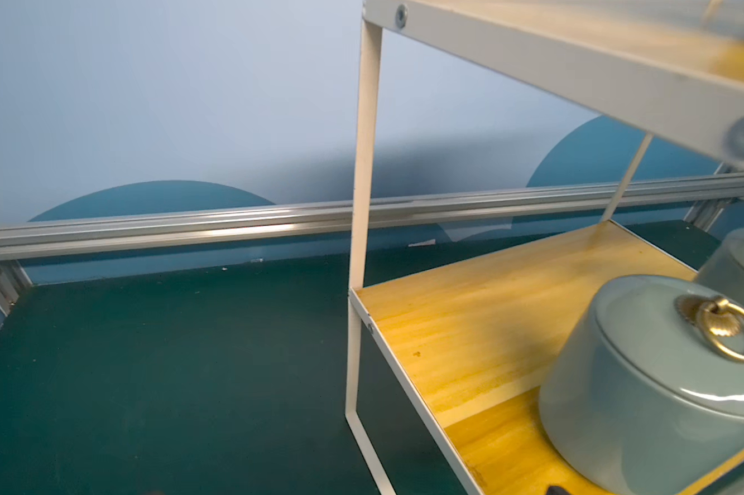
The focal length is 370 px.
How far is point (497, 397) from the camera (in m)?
0.222
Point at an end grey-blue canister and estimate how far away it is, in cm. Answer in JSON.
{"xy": [674, 377], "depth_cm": 14.1}
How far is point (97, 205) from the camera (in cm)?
47.9
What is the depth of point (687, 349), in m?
0.144
